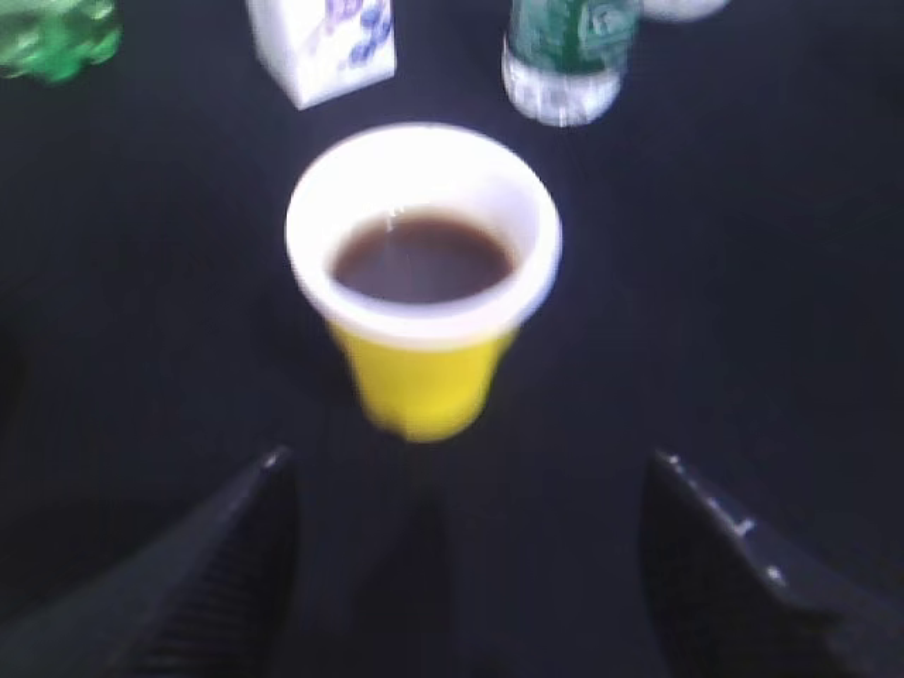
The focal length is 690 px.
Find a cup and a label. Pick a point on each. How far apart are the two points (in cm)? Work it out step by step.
Cup: at (421, 359), depth ~ 18.0 cm
Label: at (562, 36), depth ~ 29.9 cm
Difference across the image ~ 14.2 cm
Depth difference = 29.9 - 18.0 = 11.9 cm
Total distance = sqrt(difference across the image**2 + depth difference**2) = sqrt(14.2**2 + 11.9**2) = 18.5 cm
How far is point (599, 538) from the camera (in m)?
0.221
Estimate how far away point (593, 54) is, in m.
0.305
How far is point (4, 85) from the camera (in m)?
0.330
